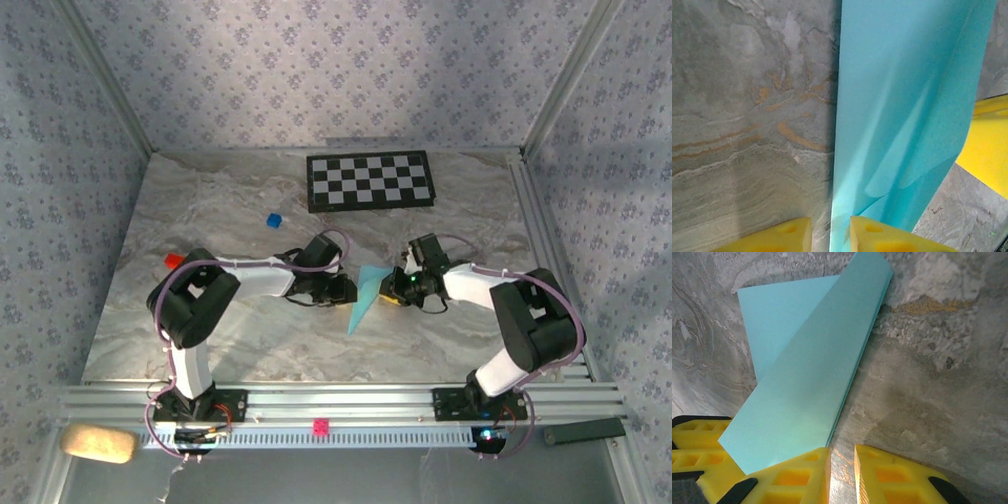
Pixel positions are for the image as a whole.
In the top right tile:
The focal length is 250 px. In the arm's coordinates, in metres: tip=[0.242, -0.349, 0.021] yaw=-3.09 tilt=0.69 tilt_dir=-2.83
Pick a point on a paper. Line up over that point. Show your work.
Paper: at (903, 81)
Going straight down, the gripper lands at: (820, 222)
Error right in the picture: about 0.042 m
Error up in the picture: about 0.054 m
Picture right, in the arm's axes = (cos(yaw), sin(yaw)) = (cos(-3.09), sin(-3.09)) = (-0.999, -0.052)
Picture up, in the arm's axes = (-sin(yaw), cos(yaw)) = (0.052, -0.999)
Move = error right * picture right + error up * picture up = 0.042 * (-0.999, -0.052) + 0.054 * (0.052, -0.999) = (-0.039, -0.056) m
Target = tip + move = (0.242, -0.349) + (-0.039, -0.056) = (0.203, -0.405) m
Length of the move = sqrt((-0.039)^2 + (-0.056)^2) = 0.068 m
Lined up already (within 0.02 m)? 0.068 >= 0.02, so no
